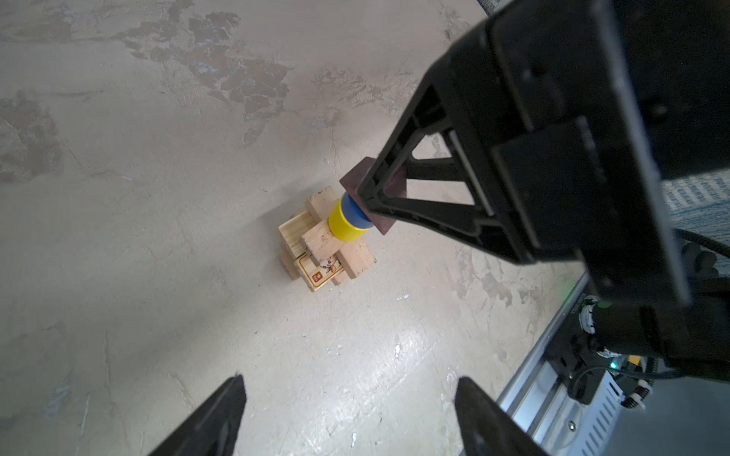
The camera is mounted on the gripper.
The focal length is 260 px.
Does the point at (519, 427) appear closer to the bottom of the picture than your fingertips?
yes
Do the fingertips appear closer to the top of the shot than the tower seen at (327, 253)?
no
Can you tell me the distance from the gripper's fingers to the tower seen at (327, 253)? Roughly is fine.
4 inches
